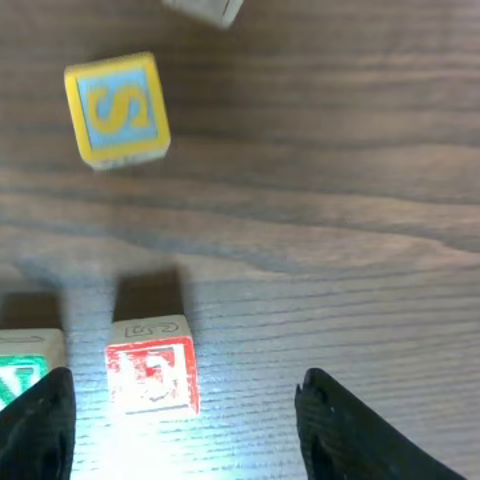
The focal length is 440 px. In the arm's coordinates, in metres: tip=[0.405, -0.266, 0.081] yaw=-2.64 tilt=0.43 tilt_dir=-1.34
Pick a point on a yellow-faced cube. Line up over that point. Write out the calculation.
Yellow-faced cube: pixel (114, 86)
Going straight down, the gripper lands at: (160, 330)
Error right in the picture ~ -0.017 m
Error up in the picture ~ 0.081 m
Picture right, in the arm's axes = (cos(yaw), sin(yaw)) = (cos(-2.64), sin(-2.64)) = (-0.877, -0.481)
Picture up, in the arm's axes = (-sin(yaw), cos(yaw)) = (0.481, -0.877)
Move = error right * picture right + error up * picture up = -0.017 * (-0.877, -0.481) + 0.081 * (0.481, -0.877) = (0.054, -0.063) m
Target = tip + move = (0.405, -0.266) + (0.054, -0.063) = (0.459, -0.329) m
Length of the move = sqrt(0.054**2 + (-0.063)**2) = 0.083 m
Already lined up (within 0.02 m)? 0.083 >= 0.02, so no
